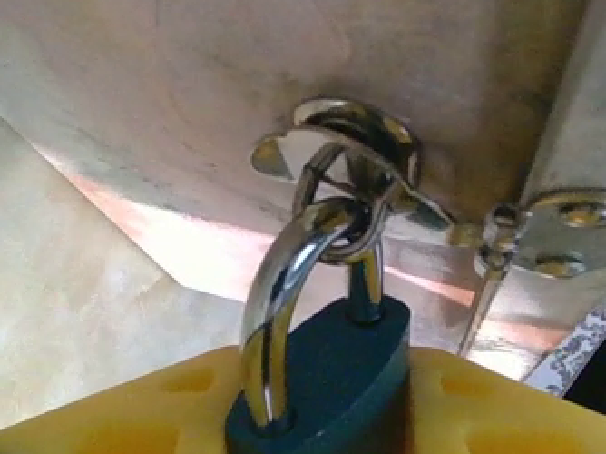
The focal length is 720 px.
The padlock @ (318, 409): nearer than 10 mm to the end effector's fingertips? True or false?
False
